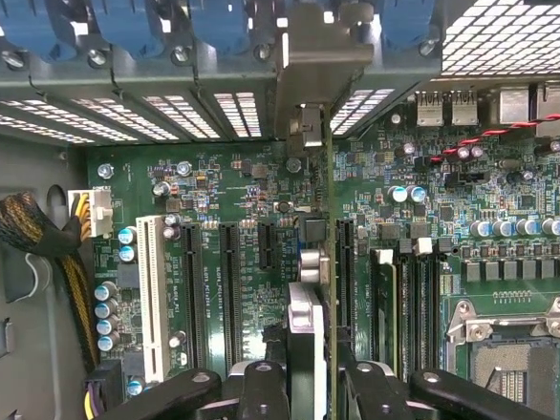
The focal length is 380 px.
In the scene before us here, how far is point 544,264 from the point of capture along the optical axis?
20.2cm

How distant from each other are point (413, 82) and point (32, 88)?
0.328 feet

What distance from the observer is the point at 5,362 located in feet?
0.48

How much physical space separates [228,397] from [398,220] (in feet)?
0.46

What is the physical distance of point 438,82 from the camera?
0.17 metres

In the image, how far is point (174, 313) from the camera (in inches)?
8.02

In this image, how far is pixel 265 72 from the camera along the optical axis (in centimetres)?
9.5

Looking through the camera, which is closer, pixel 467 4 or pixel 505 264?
pixel 467 4

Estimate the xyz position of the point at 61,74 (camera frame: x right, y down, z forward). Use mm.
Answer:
(-54, -33, 92)

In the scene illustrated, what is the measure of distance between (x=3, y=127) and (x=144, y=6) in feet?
0.31

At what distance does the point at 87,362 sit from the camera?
0.658ft

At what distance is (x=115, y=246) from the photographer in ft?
0.67

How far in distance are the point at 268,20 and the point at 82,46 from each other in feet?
0.15

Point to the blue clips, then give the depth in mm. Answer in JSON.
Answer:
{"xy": [218, 15], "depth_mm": 80}

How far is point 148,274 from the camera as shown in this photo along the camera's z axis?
0.630 ft

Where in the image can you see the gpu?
[305,329]

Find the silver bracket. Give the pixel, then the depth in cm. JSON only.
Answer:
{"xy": [314, 53], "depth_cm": 8.7}

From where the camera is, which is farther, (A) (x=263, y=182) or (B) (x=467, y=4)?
(A) (x=263, y=182)

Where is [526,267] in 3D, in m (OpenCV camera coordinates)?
(0.134, 0.032, 0.201)

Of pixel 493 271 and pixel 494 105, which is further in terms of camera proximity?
pixel 493 271
